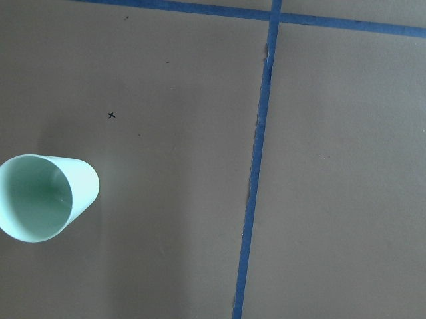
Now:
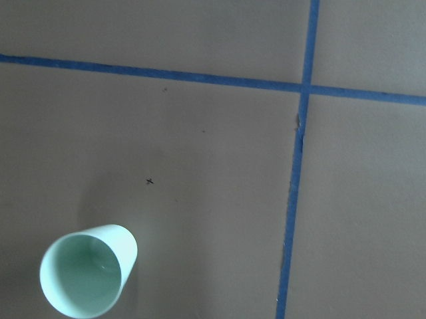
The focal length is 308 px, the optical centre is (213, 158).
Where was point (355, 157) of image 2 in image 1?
[324, 89]
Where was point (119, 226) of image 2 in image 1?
[80, 161]
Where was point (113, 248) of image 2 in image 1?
[65, 170]
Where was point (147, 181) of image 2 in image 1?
[109, 115]
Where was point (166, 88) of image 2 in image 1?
[127, 16]
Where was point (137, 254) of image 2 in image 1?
[99, 189]
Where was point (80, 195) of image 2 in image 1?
[40, 129]
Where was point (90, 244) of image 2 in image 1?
[50, 180]
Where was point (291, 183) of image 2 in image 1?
[258, 116]
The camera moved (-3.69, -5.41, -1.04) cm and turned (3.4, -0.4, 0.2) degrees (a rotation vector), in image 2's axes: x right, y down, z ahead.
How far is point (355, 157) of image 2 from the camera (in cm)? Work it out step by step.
Same point in image 1: (324, 89)
Lens distortion: small
Corrected for the turn = (324, 89) rotated by (-3.4, 0.4, -0.2) degrees = (325, 107)
Shift in y = 107 - 157 = -50 px
Pixels from centre = 107 - 158 = -51 px
Depth = (focal length · move down - pixels from centre · move ahead) / shift = (308 · (-5.41) - (-51) · (-1.04)) / (-50) = (-1666.28 - 53.04) / (-50) = -1719.32 / (-50) = 34.4 cm
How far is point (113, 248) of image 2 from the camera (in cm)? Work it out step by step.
Same point in image 1: (65, 170)
Lens distortion: small
Corrected for the turn = (65, 170) rotated by (-3.4, 0.4, -0.2) degrees = (67, 189)
Shift in y = 189 - 248 = -59 px
Pixels from centre = 189 - 158 = 31 px
Depth = (focal length · move down - pixels from centre · move ahead) / shift = (308 · (-5.41) - 31 · (-1.04)) / (-59) = (-1666.28 - (-32.24)) / (-59) = -1634.04 / (-59) = 27.7 cm
